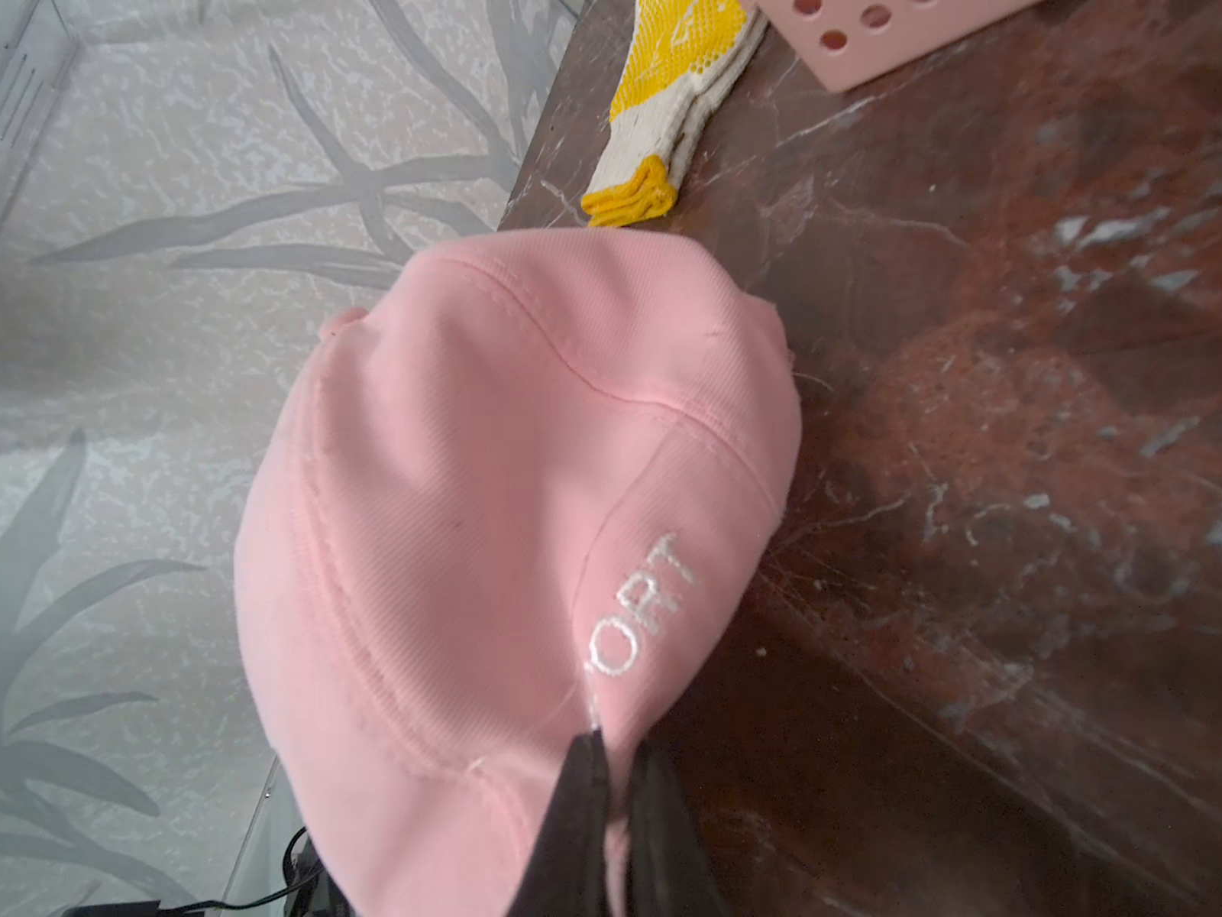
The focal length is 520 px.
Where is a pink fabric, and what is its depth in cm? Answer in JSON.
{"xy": [567, 526], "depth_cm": 11.8}
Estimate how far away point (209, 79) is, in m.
0.440
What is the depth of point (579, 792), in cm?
7.7
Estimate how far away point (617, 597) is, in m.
0.100
